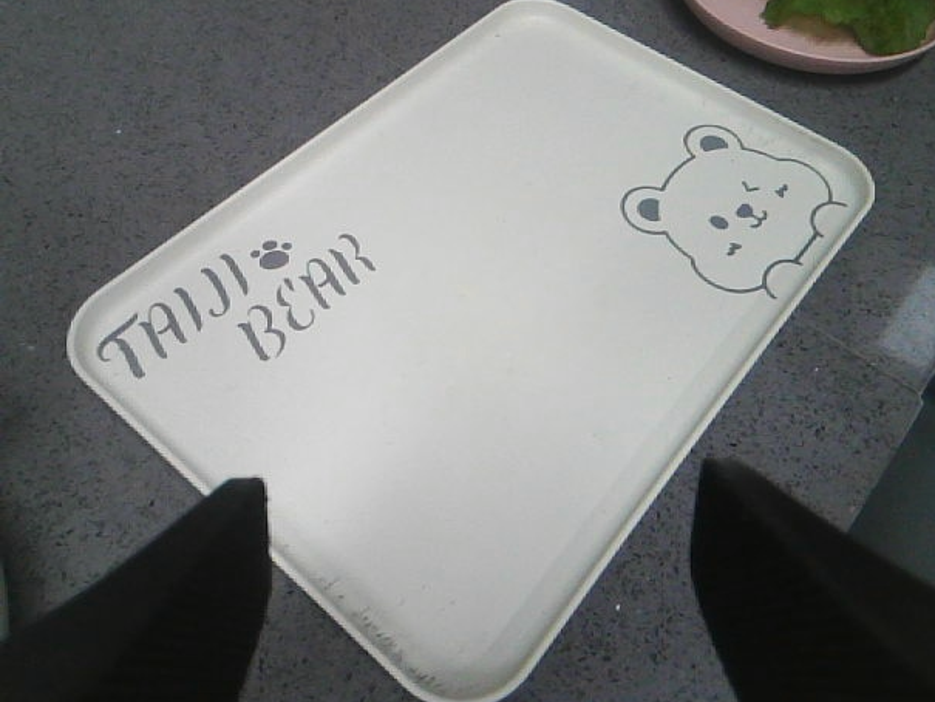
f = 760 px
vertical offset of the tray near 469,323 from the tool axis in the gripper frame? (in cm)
6.9 down
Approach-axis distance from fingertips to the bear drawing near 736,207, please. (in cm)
32.5
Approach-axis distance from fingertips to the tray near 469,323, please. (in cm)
25.9
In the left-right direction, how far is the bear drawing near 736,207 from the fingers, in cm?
15.2 right
